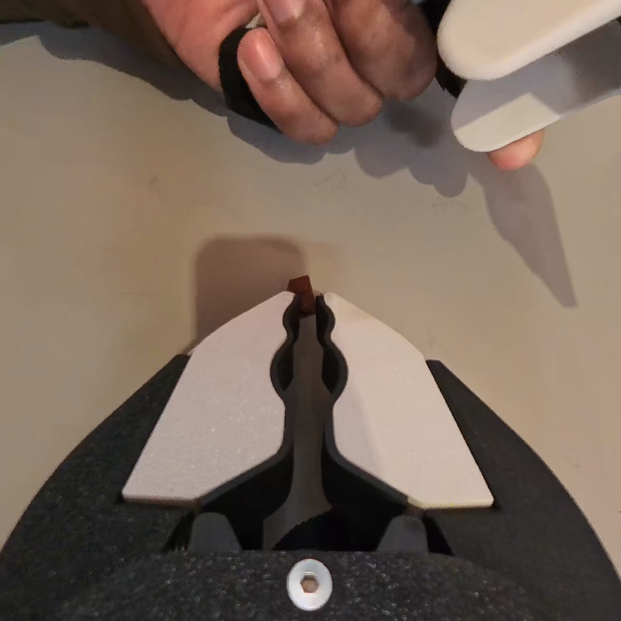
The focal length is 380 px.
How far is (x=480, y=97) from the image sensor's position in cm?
12.8

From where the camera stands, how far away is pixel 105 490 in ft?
0.208

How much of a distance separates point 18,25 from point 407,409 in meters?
0.248

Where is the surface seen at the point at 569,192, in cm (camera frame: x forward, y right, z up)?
(17.8, 12.0, 5.4)

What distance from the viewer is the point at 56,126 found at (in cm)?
17.7

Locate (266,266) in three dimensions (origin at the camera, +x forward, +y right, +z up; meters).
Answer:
(0.168, -0.020, 0.019)

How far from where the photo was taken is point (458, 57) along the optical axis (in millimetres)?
91

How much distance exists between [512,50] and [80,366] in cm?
18.0

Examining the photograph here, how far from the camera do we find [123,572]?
49 millimetres

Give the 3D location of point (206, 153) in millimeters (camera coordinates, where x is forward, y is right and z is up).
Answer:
(177, -48, 72)

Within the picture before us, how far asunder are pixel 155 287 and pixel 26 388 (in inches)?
2.63

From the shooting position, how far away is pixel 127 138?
0.177 meters

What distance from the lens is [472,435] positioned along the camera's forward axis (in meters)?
0.076

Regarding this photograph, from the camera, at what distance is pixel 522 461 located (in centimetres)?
7.1

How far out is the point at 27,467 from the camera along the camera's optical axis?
0.151 m
